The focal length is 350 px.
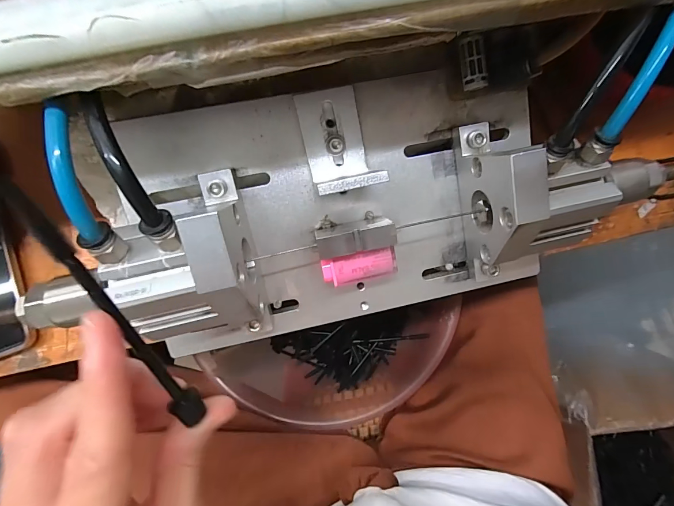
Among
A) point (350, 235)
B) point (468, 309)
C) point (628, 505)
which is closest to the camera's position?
point (350, 235)

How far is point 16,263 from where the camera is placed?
0.890 ft

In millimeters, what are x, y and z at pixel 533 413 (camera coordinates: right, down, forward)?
(209, 169, 372)

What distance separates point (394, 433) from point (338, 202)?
1.014 feet

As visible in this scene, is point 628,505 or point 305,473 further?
point 628,505

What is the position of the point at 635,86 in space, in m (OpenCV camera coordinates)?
(0.147, -0.082, 0.161)

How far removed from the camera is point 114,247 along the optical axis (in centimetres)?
16.9

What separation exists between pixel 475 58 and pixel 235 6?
14.3cm

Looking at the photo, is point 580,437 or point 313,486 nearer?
point 313,486

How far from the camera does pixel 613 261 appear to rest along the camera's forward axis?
1.085m

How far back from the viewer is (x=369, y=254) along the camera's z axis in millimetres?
222

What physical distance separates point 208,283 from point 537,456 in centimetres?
38.0

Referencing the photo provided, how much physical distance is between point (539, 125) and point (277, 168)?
0.224 metres

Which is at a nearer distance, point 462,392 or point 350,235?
point 350,235

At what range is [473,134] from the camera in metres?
0.217

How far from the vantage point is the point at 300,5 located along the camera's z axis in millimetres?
128

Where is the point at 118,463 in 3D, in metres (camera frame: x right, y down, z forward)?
(-0.065, 0.062, 0.110)

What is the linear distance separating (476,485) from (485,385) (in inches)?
3.75

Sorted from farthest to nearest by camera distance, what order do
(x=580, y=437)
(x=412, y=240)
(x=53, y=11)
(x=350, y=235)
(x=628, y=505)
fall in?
(x=628, y=505) → (x=580, y=437) → (x=412, y=240) → (x=350, y=235) → (x=53, y=11)

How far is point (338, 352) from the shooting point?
0.493 m

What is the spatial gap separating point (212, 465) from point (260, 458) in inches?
1.89

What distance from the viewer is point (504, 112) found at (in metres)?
0.231

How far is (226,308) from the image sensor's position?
194 millimetres
